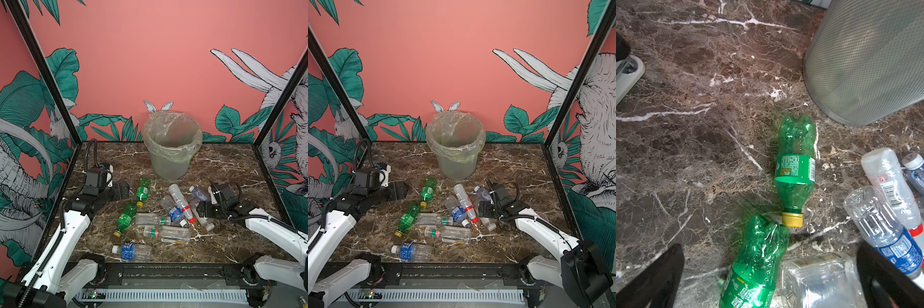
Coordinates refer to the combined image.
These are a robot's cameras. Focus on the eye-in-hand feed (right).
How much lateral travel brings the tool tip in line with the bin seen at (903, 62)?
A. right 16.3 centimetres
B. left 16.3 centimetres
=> A
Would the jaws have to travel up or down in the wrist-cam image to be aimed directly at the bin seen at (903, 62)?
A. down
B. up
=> B
